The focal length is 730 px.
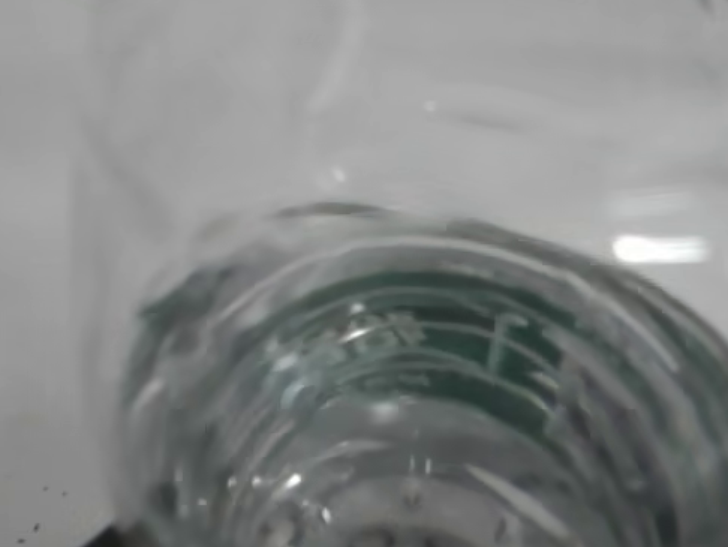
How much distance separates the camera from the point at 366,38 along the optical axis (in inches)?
13.13

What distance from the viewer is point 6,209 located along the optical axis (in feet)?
0.82

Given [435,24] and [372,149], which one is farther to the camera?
[435,24]

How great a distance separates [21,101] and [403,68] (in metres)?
0.16

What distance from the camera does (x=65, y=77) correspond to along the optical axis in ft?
1.05

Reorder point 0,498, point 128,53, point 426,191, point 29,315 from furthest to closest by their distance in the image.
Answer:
1. point 128,53
2. point 426,191
3. point 29,315
4. point 0,498

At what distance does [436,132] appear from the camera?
28.9cm

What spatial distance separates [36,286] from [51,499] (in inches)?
2.94

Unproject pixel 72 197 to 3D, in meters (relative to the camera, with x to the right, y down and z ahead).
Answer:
(-0.100, -0.026, 0.259)

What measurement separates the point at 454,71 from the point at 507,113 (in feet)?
0.12

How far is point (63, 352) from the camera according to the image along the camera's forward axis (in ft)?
0.67

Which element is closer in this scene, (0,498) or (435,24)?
(0,498)

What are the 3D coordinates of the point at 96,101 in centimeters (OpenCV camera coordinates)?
(-10.3, -6.7, 29.1)

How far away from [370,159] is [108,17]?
0.16 metres

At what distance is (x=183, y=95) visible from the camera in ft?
0.96

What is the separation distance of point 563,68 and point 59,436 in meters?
0.25

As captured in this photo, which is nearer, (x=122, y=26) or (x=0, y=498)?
(x=0, y=498)

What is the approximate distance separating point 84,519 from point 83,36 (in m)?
0.26

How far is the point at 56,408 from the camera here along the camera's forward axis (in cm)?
18.7

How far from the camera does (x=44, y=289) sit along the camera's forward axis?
0.724ft

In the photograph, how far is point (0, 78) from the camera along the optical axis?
317 mm

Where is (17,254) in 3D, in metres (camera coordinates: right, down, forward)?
(-0.105, -0.006, 0.232)

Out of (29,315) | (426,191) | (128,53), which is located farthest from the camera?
(128,53)
